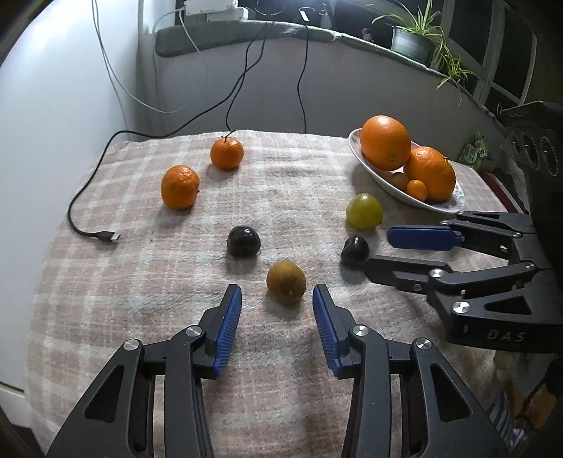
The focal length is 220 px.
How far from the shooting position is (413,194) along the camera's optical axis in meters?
0.200

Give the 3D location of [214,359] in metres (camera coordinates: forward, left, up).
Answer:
(0.068, 0.023, -0.046)

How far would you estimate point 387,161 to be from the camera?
0.211m

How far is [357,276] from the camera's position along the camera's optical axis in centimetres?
16.0

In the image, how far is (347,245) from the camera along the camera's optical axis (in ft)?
0.532

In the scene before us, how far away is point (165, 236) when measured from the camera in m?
0.163

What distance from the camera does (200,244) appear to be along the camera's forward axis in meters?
0.163

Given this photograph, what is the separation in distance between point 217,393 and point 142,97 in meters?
0.605

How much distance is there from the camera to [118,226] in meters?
0.165

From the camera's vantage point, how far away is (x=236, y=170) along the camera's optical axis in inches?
8.99

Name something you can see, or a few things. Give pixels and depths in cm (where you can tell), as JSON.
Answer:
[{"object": "checked cloth", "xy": [141, 282], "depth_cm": 13.3}, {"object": "plate", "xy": [393, 190], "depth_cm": 19.3}, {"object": "small brown fruit", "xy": [286, 282], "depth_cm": 13.3}, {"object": "green fruit", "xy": [363, 211], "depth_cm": 17.4}, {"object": "black cable", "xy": [106, 236]}]

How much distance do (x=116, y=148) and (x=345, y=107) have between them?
563mm

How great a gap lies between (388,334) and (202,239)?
16.0 centimetres

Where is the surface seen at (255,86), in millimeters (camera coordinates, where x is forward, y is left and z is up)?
(443, 55, 365)

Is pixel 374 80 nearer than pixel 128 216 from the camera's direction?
No

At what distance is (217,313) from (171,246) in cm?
9.1

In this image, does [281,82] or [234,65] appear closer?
[234,65]

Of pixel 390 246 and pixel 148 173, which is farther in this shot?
pixel 148 173
